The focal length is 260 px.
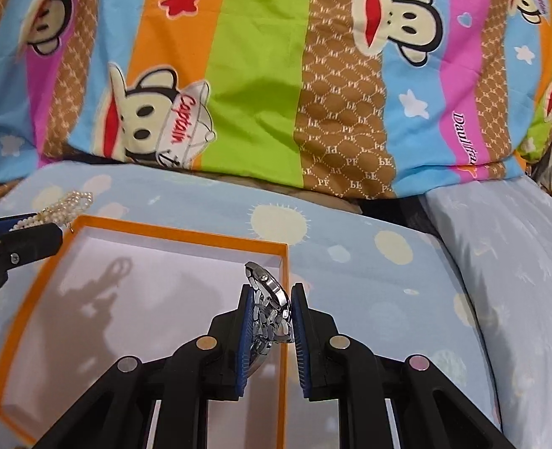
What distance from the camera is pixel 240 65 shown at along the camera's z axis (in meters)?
0.337

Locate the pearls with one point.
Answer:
[61, 203]

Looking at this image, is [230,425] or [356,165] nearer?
[230,425]

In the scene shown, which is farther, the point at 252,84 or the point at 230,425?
the point at 252,84

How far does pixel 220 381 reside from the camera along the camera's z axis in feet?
0.213

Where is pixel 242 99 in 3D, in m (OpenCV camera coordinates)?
(-0.050, -0.188, 0.357)

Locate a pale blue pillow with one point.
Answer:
(523, 283)

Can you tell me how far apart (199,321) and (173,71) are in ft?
1.182

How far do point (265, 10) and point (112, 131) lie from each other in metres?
0.318

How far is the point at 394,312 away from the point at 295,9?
1.496ft

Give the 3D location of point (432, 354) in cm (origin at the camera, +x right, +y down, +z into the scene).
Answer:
(14.2, 11.6, 18.3)

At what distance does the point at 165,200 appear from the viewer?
0.279 meters

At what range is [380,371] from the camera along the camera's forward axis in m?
0.065

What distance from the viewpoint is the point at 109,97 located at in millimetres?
326

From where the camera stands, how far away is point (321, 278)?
0.233 metres

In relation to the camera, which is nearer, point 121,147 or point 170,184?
point 170,184

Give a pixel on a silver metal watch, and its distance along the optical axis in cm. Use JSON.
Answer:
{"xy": [269, 303], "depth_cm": 11.9}

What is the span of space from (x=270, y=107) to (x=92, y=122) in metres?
0.305

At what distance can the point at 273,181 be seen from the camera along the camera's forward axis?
0.372 metres

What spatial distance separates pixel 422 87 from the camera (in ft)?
1.227
